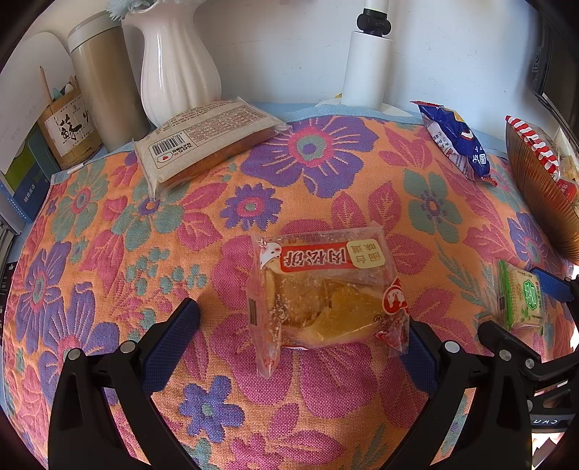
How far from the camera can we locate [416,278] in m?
0.12

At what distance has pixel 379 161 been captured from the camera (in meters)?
0.16

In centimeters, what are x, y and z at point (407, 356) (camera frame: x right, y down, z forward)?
(5.2, 5.1, 7.9)

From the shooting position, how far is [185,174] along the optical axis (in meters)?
0.15

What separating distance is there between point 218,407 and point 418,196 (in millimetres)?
184

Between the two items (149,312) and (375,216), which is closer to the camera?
(149,312)

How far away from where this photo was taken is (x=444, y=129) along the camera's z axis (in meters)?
0.15

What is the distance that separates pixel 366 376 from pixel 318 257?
0.207ft

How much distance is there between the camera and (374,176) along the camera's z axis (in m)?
0.15

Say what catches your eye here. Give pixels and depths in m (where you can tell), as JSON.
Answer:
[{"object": "white cylinder", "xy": [366, 69], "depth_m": 0.177}, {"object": "long beige cake pack", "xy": [203, 141], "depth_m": 0.149}, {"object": "golden pastry", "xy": [326, 293], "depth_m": 0.082}, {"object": "white vase", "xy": [177, 62]}, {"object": "thermos", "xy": [105, 83]}]

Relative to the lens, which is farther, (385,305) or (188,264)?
(188,264)

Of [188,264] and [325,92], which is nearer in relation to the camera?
[188,264]

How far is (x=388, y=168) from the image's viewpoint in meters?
0.15

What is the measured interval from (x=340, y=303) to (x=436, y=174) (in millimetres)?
154

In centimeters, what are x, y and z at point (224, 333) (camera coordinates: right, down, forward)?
(-3.3, 4.6, 10.1)

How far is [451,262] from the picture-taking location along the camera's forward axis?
120 millimetres

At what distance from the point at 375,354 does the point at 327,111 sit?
0.20 meters

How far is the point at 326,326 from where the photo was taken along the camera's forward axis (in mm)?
78
